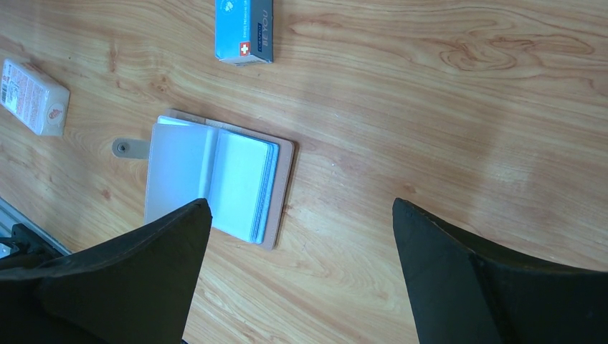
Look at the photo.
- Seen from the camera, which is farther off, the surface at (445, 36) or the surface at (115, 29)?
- The surface at (115, 29)
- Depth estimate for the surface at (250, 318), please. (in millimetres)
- 308mm
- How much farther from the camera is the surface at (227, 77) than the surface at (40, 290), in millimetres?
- 242mm
